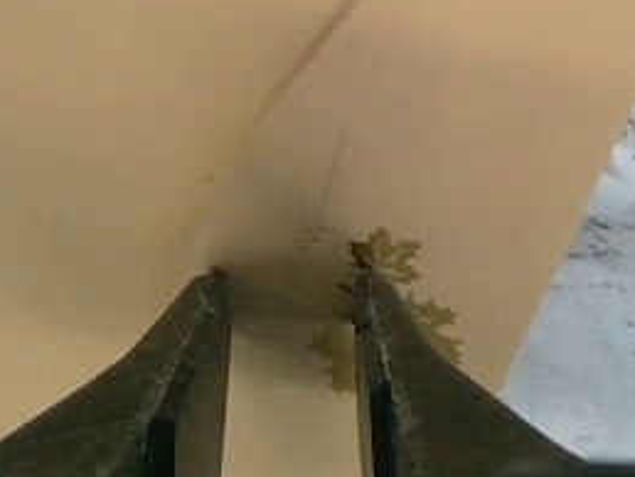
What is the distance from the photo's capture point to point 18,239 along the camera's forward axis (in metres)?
0.15

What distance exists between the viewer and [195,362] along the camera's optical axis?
11.0 centimetres

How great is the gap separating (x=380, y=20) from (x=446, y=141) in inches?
0.81

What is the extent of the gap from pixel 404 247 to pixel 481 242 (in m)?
0.01

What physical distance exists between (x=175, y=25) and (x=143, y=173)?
0.078 feet

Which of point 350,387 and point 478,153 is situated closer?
point 478,153

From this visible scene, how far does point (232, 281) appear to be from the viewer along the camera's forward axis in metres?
0.15

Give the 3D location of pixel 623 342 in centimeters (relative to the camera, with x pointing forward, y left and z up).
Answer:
(15.5, -4.9, -1.7)

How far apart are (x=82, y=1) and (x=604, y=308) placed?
0.299ft

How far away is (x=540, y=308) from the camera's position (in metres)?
0.15

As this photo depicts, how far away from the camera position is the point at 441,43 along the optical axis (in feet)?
0.43

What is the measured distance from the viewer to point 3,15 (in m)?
0.13

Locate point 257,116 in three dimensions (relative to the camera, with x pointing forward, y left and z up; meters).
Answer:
(0.138, 0.009, 0.018)

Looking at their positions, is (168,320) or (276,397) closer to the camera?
(168,320)

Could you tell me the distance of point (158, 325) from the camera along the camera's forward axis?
0.404 ft

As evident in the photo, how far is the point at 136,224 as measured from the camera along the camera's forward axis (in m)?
0.15

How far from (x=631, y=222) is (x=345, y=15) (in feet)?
0.17

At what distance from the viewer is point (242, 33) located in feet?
0.43

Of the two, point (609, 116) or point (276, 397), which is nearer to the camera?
point (609, 116)

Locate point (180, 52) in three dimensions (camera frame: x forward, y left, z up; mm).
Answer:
(134, 19, 26)

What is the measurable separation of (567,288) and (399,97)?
42 millimetres
